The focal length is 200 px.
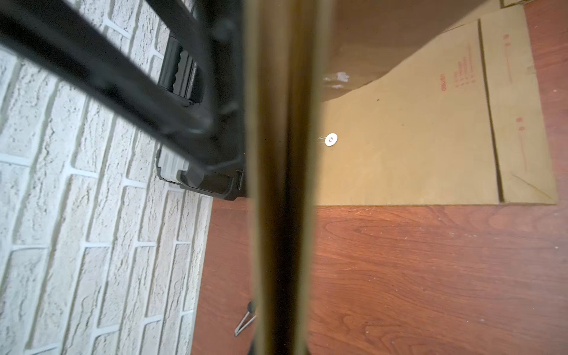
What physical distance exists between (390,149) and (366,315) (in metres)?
0.24

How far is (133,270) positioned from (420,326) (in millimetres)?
564

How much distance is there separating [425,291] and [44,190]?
638 mm

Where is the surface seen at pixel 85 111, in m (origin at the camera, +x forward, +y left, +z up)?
(0.407, 0.398, 0.139)

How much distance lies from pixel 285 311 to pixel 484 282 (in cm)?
29.3

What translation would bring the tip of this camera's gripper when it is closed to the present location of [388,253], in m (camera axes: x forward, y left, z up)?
(0.201, -0.161, -0.047)

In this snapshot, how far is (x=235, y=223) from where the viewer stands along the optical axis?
519 millimetres

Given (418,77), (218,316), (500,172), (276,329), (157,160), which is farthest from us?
(218,316)

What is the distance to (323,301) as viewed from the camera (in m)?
0.34

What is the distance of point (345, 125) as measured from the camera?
1.208 ft

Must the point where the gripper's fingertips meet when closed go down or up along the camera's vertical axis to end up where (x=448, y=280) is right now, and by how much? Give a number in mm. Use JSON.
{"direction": "down", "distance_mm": 65}

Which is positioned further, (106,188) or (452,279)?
(106,188)

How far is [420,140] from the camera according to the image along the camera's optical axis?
0.29 m

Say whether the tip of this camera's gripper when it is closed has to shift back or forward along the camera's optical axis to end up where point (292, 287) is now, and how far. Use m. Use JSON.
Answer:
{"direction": "back", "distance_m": 0.020}

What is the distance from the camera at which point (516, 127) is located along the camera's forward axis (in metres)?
0.24

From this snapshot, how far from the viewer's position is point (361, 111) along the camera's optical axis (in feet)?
1.17

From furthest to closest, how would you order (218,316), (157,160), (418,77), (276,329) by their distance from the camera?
1. (218,316)
2. (157,160)
3. (418,77)
4. (276,329)

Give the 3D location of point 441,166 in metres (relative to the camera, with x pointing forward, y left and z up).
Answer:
(0.275, -0.224, 0.022)

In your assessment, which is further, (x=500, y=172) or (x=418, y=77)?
(x=418, y=77)

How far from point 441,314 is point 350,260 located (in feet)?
0.40

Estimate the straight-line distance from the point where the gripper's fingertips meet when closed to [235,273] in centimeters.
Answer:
43.7

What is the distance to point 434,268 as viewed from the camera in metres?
0.26

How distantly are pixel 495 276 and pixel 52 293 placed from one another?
2.239 feet

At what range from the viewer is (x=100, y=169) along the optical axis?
424 mm

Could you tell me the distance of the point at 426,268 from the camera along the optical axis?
0.27 meters

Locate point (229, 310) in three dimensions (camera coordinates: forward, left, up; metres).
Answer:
(0.479, 0.120, -0.285)

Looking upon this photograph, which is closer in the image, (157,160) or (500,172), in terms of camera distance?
(500,172)
